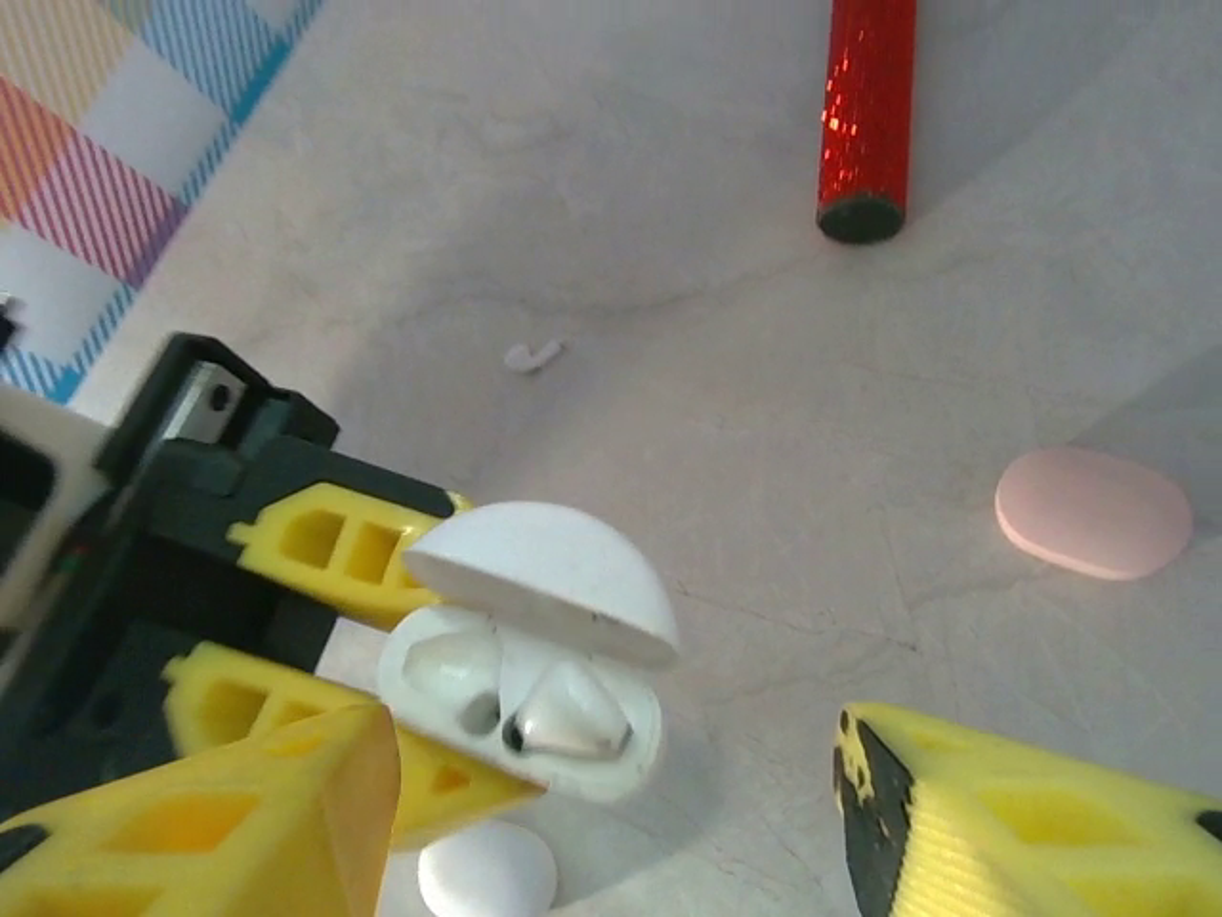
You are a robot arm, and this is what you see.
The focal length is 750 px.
How wide is the lid @ (545, 568), for grasping purposes? Answer: about 2.1 centimeters
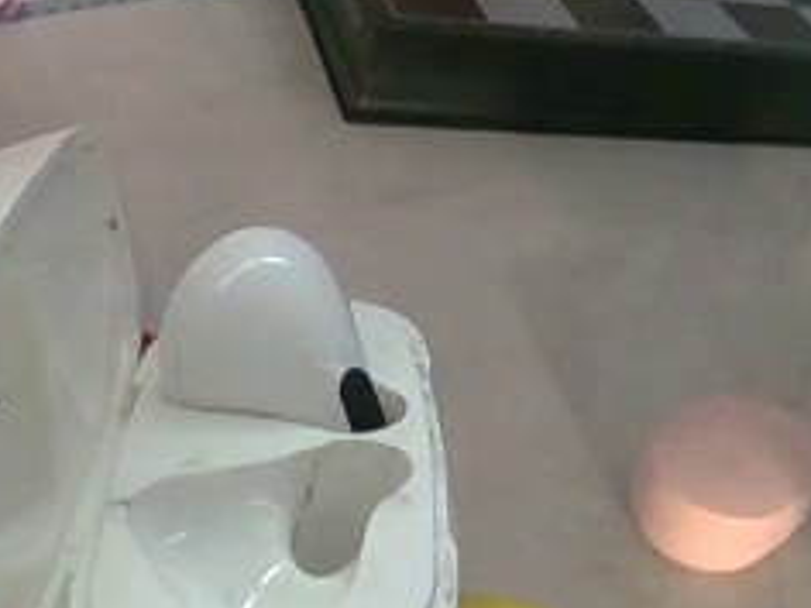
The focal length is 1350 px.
How wide is the white stemmed plastic earbud @ (262, 328), for grasping purposes? Answer: about 1.2 centimeters
